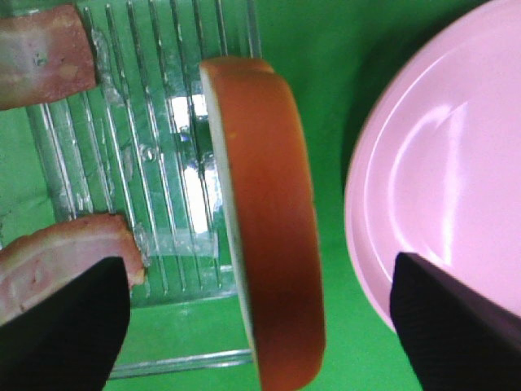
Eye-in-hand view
In 3D, how far are the fingertips from the plate at 433,191? Answer in a sentence.
The plate at 433,191 sits 14.5 centimetres from the gripper's fingertips.

